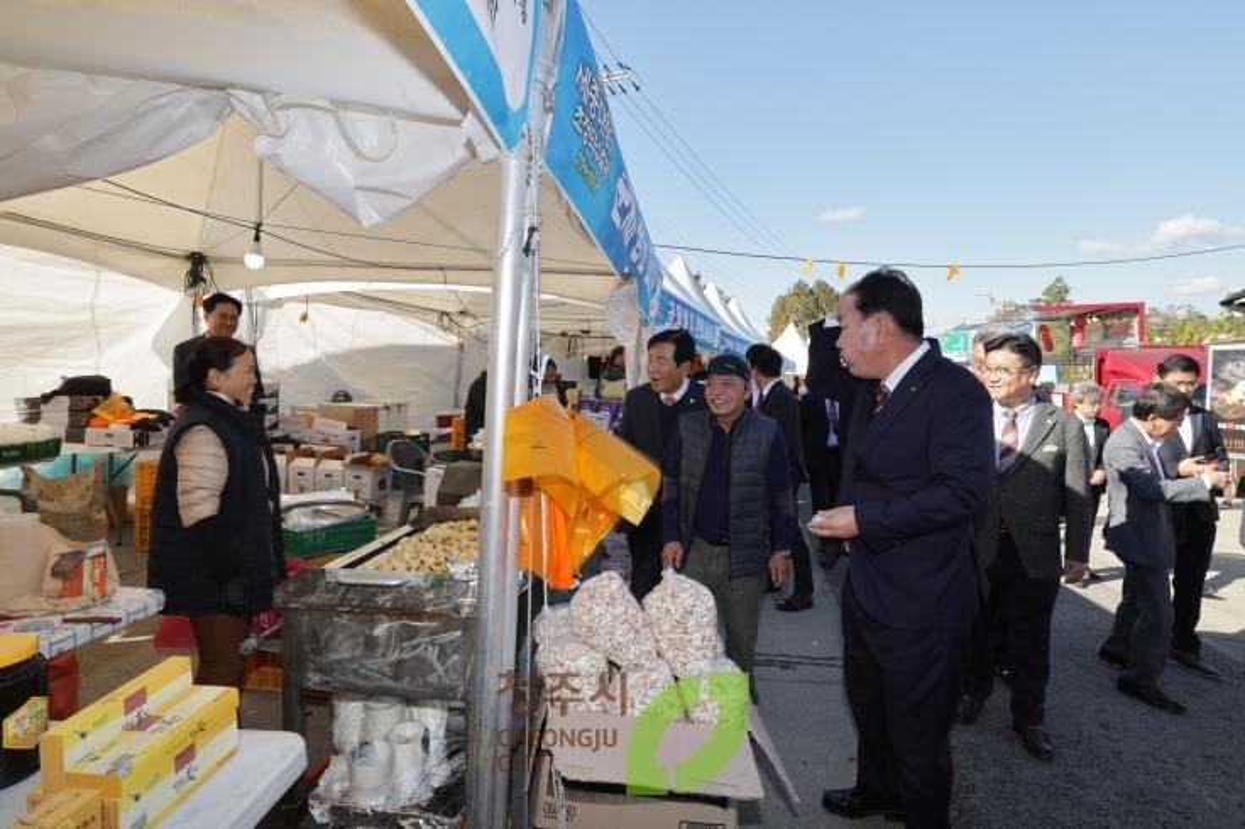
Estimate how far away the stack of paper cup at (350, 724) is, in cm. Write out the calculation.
Edge pixels: (350, 697), (347, 752)
Physical size ~ 20.4 cm
Size in the image = sqrt((350 - 347)**2 + (752 - 697)**2) = 55 px
Focal length ~ 670 px
Distance = focal length * physical size / size in the image = 670 * 20.4 / 55 = 248.5 cm
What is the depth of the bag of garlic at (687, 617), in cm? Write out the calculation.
Edge pixels: (664, 570), (703, 672)
Physical size ~ 37.3 cm
Size in the image = sqrt((703 - 664)**2 + (672 - 570)**2) = 109 px
Distance = focal length * physical size / size in the image = 670 * 37.3 / 109 = 229.3 cm
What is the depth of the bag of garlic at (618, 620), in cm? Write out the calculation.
Edge pixels: (586, 580), (632, 667)
Physical size ~ 33.2 cm
Size in the image = sqrt((632 - 586)**2 + (667 - 580)**2) = 98 px
Distance = focal length * physical size / size in the image = 670 * 33.2 / 98 = 227.0 cm
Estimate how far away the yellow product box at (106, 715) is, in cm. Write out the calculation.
Edge pixels: (39, 771), (188, 658)
Physical size ~ 35.9 cm
Size in the image = sqrt((188 - 39)**2 + (771 - 658)**2) = 187 px
Distance = focal length * physical size / size in the image = 670 * 35.9 / 187 = 128.6 cm
